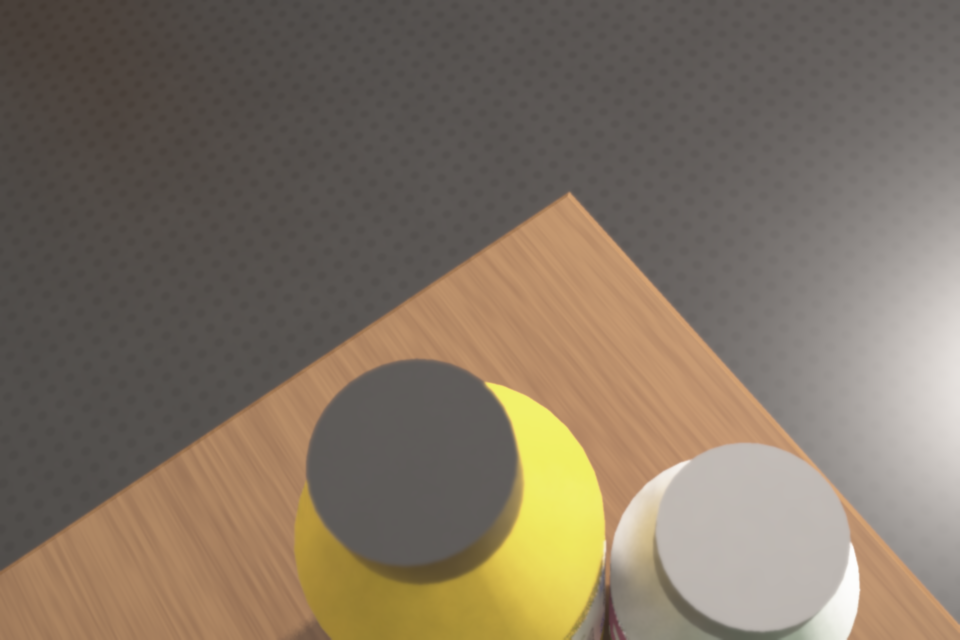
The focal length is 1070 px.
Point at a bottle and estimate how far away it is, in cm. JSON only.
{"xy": [448, 514], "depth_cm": 14.5}
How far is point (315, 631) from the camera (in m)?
0.261
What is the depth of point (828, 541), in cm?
16.6
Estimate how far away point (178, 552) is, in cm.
27.3
